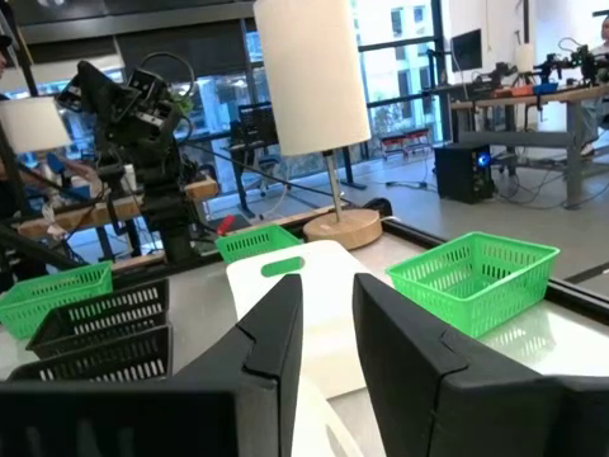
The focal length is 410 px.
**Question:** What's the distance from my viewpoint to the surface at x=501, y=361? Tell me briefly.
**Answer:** Roughly 0.2 ft from the viewpoint.

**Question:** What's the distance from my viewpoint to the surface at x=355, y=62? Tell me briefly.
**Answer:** Roughly 2.1 ft from the viewpoint.

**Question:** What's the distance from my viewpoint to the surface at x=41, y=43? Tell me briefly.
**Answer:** Roughly 14.5 ft from the viewpoint.

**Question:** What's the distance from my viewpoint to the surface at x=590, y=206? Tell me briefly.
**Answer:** Roughly 10.2 ft from the viewpoint.

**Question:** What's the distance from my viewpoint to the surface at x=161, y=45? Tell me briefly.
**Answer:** Roughly 15.1 ft from the viewpoint.

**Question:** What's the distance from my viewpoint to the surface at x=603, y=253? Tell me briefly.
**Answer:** Roughly 7.9 ft from the viewpoint.

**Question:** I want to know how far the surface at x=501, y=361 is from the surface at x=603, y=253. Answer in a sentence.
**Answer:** I get 9.5 ft.

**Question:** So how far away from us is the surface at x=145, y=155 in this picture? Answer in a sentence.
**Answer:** It's about 2.1 ft away.

